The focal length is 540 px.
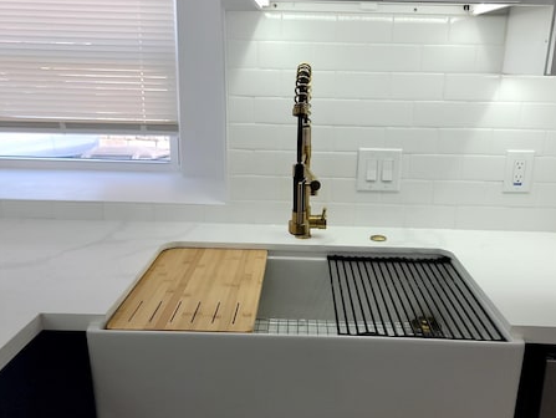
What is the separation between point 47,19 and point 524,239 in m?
1.64

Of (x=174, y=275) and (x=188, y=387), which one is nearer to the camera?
(x=188, y=387)

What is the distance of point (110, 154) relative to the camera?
2.04m

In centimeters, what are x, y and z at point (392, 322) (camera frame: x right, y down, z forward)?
(25, 25, 118)

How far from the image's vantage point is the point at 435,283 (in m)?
1.36

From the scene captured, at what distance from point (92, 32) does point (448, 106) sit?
1151 mm

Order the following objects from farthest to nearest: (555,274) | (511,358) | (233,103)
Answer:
(233,103)
(555,274)
(511,358)

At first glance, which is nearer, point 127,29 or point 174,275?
point 174,275

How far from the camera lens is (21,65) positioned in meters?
1.83

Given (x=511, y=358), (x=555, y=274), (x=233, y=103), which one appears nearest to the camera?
(x=511, y=358)

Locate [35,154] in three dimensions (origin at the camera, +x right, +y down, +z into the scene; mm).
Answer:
(-904, -201, 2058)

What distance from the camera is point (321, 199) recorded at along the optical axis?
1.65m

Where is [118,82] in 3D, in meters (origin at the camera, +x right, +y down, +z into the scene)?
(-0.53, -0.42, 1.83)

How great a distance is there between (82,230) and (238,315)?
672 mm

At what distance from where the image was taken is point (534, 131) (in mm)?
1569

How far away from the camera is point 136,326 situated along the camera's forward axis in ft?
3.59

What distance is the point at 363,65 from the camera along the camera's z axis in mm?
1551

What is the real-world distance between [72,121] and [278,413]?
4.16ft

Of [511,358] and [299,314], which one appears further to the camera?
[299,314]

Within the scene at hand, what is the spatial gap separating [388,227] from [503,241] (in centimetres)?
33

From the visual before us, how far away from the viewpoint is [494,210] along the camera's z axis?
1.64 meters

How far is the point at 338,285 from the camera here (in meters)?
1.34

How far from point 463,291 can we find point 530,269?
0.66ft
